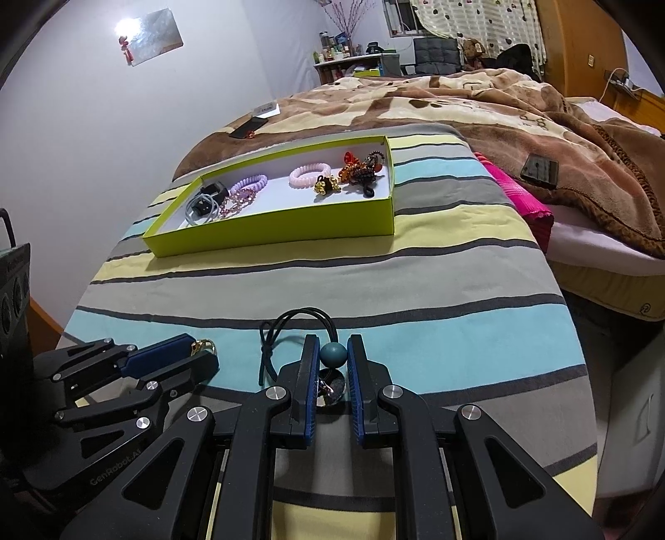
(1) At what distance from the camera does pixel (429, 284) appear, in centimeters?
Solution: 15.3 centimeters
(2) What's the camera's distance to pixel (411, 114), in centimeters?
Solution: 60.9 centimeters
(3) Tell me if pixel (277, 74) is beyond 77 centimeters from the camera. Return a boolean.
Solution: True
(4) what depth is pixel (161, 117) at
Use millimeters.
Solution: 1077 millimeters
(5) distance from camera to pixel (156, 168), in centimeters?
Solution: 120.0 centimeters
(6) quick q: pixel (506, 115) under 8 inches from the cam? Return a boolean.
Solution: False
